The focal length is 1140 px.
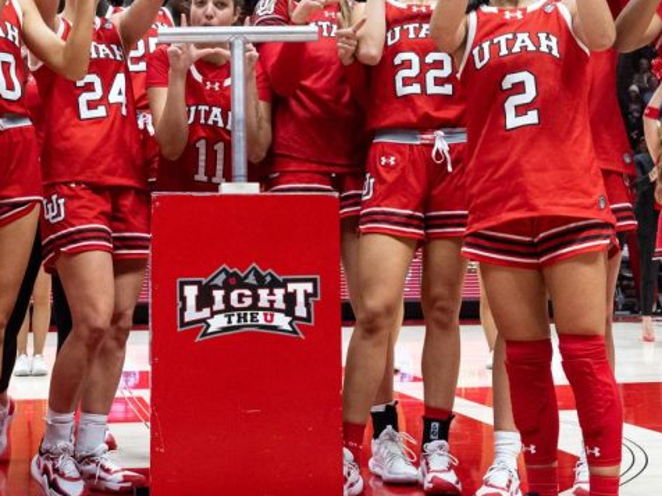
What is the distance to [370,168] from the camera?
4.27 m

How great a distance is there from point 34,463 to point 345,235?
65.1 inches

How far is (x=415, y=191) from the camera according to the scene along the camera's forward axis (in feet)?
13.8

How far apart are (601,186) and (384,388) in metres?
1.49

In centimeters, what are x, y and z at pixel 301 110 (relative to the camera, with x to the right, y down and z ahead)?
(-12, -54, 448)

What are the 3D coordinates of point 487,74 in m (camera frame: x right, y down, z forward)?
(0.50, -0.56, 3.65)

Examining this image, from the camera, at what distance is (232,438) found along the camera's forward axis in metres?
3.45

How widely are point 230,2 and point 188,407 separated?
5.67ft

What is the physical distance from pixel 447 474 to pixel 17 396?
383cm

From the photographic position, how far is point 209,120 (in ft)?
15.0

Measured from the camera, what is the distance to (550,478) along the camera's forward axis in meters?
3.62

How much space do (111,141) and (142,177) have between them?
22 cm

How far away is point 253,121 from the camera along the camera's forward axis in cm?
436

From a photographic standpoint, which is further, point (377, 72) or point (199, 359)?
point (377, 72)

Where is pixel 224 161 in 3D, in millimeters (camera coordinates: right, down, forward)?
(-435, -353, 4652)

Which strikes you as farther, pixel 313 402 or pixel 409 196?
pixel 409 196

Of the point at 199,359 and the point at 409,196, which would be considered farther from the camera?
the point at 409,196

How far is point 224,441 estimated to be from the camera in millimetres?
3441

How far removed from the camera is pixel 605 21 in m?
3.56

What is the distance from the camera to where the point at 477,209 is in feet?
11.8

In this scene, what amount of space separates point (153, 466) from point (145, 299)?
9.73m
